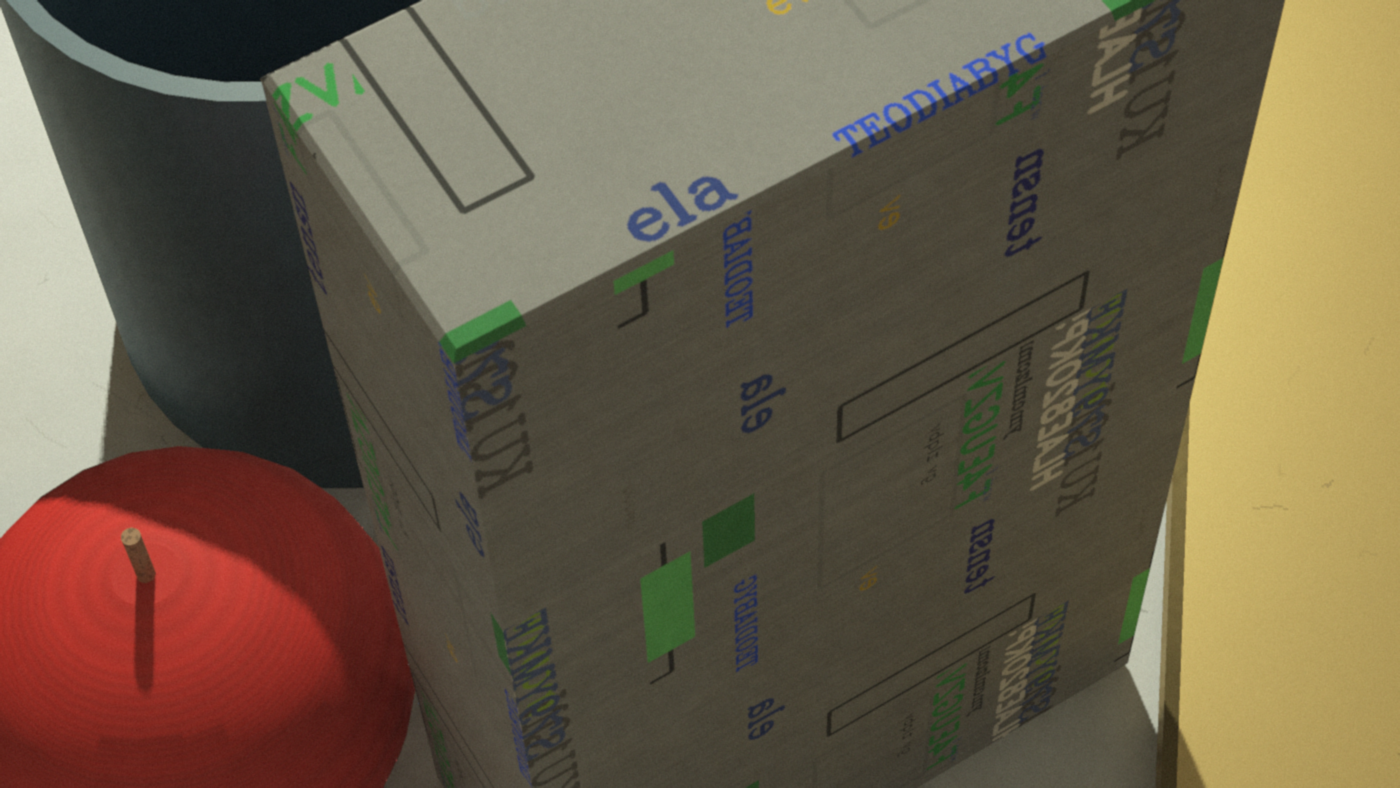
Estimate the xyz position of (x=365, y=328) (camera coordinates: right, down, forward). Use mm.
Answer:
(-34, -7, 283)

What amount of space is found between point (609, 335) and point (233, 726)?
0.119 m

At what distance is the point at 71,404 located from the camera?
1.459ft

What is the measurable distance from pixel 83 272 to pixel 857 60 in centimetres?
22.3

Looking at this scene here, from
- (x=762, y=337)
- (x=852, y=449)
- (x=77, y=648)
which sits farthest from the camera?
(x=77, y=648)

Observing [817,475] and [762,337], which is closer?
[762,337]

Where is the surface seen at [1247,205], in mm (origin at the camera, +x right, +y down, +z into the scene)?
(87, -30, 445)

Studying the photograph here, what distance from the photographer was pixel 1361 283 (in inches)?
17.18

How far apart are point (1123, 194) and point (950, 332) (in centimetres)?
2.4

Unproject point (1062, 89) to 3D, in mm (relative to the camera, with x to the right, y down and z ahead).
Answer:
(36, -30, 275)

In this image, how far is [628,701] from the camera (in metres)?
0.327

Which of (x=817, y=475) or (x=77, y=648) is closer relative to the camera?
(x=817, y=475)

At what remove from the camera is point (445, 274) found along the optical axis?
0.256 m

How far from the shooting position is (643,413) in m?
0.277

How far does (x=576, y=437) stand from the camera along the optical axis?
0.898 ft

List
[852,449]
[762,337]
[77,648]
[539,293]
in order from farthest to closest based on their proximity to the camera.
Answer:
[77,648]
[852,449]
[762,337]
[539,293]

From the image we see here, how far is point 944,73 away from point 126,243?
0.165m

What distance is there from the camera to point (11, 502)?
0.435 meters

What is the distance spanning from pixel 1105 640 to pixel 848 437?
109 millimetres

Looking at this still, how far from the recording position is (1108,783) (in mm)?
406

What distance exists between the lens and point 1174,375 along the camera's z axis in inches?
13.52

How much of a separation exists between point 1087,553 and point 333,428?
118mm
